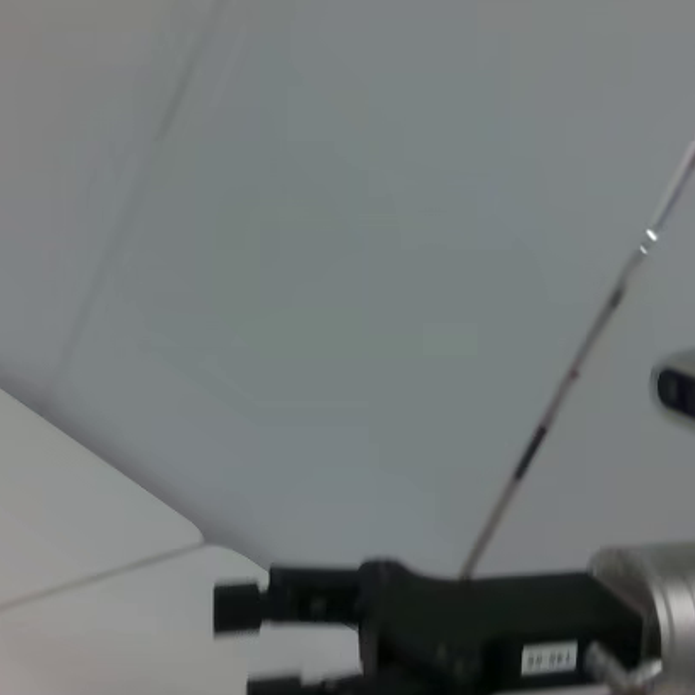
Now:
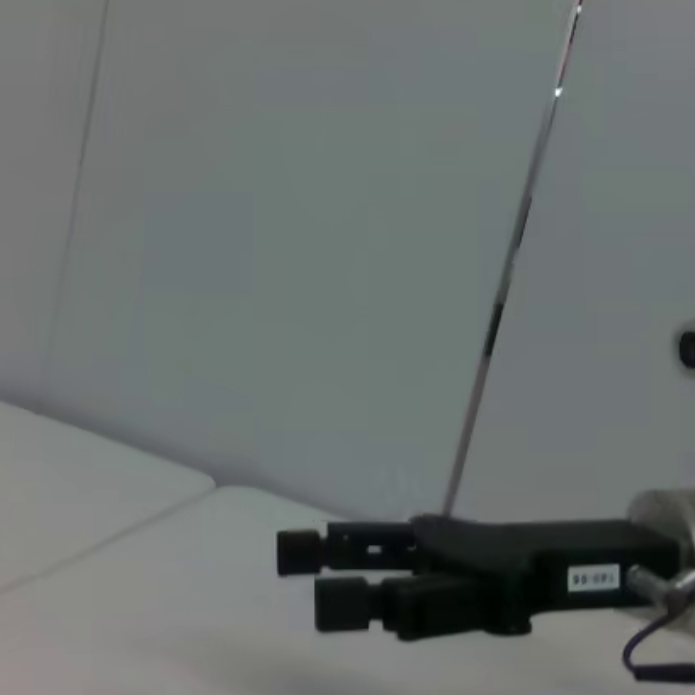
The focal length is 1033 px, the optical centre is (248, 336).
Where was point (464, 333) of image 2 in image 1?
[496, 451]
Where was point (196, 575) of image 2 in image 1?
[162, 638]
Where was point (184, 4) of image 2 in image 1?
[295, 42]
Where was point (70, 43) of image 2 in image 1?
[169, 51]
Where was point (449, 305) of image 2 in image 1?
[488, 417]
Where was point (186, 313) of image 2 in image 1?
[215, 352]
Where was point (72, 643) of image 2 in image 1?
[19, 690]
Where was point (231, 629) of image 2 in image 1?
out of view
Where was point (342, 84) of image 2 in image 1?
[436, 164]
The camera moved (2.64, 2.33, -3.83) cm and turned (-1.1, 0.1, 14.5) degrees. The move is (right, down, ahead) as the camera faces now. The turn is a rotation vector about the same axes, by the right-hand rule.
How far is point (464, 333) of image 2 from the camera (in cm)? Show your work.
In image 1: (496, 451)
Lens distortion: small
Without the rotation = (496, 451) rotated by (1.1, -0.1, -14.5) degrees = (512, 366)
Shift in x = 512 − 464 = 48 px
Pixels from centre = 512 − 248 = 264 px
Depth = (focal length × move right − pixels from centre × move ahead) ÷ shift = (1033 × 2.64 − 264 × (-3.83)) ÷ 48 = (2727.12 − (-1011.12)) ÷ 48 = 3738.24 ÷ 48 = 77.9 cm
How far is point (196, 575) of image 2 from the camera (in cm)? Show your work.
In image 1: (162, 638)
Lens distortion: small
Without the rotation = (162, 638) rotated by (1.1, -0.1, -14.5) degrees = (236, 629)
Shift in y = 629 − 575 = 54 px
Pixels from centre = 629 − 336 = 293 px
Depth = (focal length × move down − pixels from centre × move ahead) ÷ shift = (1033 × 2.33 − 293 × (-3.83)) ÷ 54 = (2406.89 − (-1122.19)) ÷ 54 = 3529.08 ÷ 54 = 65.4 cm
